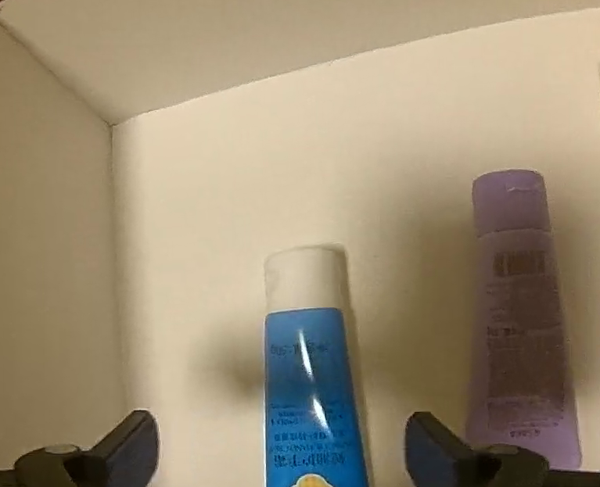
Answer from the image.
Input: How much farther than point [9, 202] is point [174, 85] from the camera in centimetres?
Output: 7.9 centimeters
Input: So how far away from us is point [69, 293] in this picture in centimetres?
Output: 21.6 centimeters
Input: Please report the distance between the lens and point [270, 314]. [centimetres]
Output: 21.3 centimeters
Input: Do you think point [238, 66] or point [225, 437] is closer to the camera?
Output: point [225, 437]
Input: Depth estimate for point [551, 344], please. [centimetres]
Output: 19.2 centimeters
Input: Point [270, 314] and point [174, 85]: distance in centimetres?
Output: 12.7 centimeters
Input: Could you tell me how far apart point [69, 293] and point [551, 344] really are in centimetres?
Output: 18.3 centimeters
